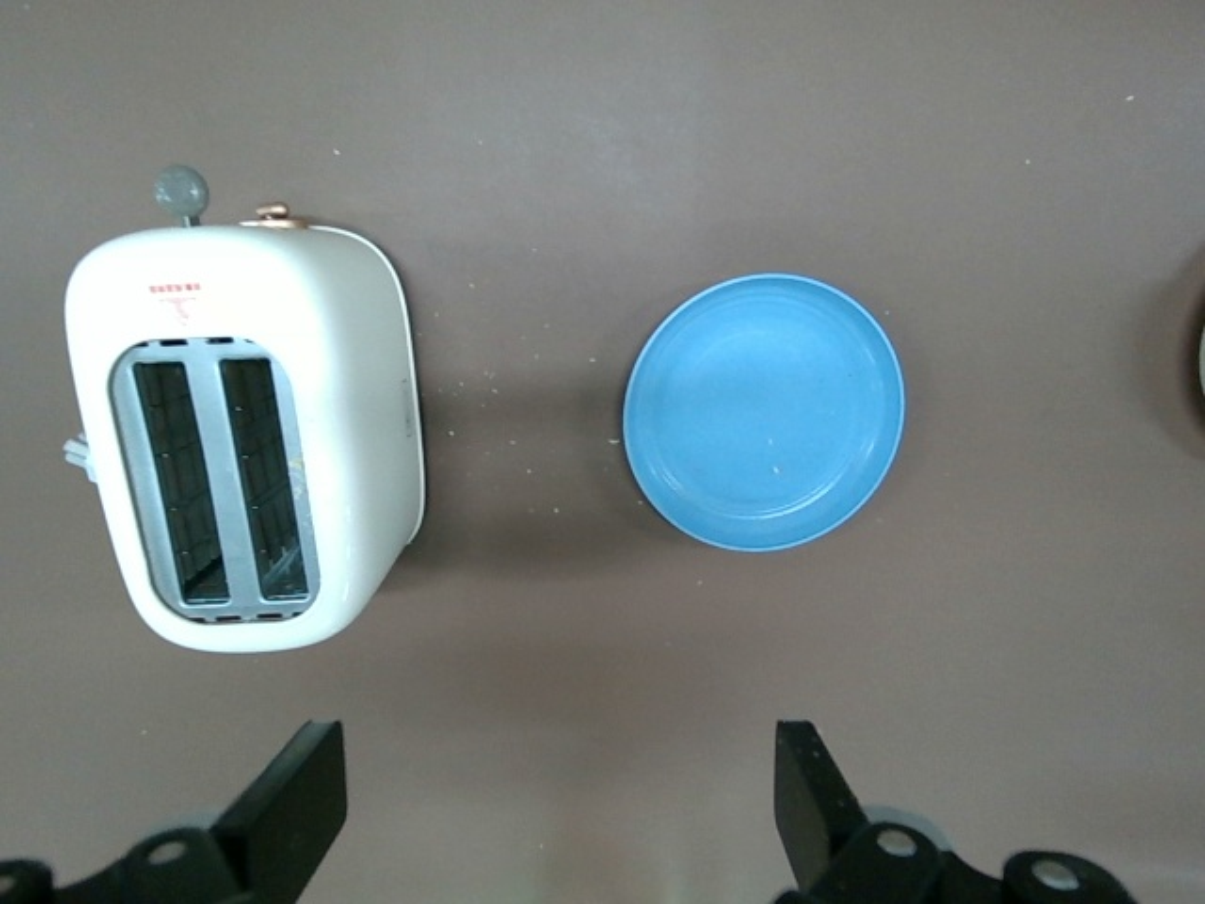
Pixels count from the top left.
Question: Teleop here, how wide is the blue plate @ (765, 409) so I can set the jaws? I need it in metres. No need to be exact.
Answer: 0.20 metres.

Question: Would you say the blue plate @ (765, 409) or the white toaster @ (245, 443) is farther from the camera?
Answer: The blue plate.

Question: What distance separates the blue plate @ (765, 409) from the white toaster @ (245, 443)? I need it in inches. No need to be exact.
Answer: 13 inches.

